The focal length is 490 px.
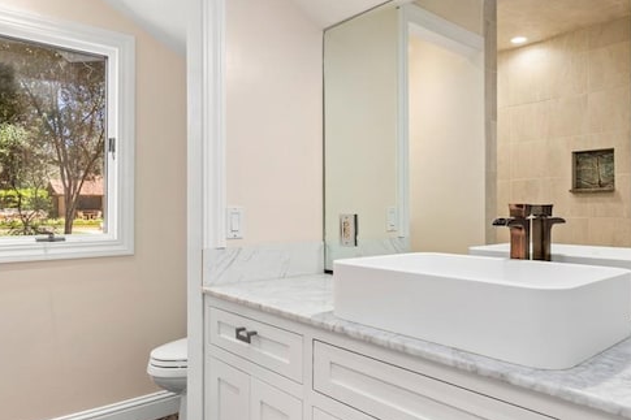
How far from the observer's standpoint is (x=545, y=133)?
1350mm

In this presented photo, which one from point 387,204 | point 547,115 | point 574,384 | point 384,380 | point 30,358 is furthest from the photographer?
point 30,358

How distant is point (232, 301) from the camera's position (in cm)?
152

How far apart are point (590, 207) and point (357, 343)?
73cm

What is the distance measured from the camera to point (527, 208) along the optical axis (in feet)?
4.09

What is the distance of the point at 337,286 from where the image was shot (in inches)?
46.3

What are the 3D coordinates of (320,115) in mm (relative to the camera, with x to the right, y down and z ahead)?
(23, -389, 1984)

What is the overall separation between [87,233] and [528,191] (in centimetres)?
213

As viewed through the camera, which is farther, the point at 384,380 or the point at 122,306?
the point at 122,306

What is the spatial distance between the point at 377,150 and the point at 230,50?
0.65 meters

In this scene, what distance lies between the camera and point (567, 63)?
4.26ft

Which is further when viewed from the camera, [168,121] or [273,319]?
[168,121]

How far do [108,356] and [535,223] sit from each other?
2.17 metres

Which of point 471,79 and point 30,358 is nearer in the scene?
point 471,79

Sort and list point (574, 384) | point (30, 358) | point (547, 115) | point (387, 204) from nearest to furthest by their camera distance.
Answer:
point (574, 384)
point (547, 115)
point (387, 204)
point (30, 358)

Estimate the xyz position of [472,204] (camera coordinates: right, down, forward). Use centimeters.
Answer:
(50, -2, 152)

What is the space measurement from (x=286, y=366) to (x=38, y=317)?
1583 millimetres

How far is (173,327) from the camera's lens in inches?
107

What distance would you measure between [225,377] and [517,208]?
1.03m

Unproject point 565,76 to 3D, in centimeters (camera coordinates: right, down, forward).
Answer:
(69, -37, 130)

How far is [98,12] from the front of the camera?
2458 mm

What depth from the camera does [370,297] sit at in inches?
42.8

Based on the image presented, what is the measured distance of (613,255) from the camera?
1168 millimetres
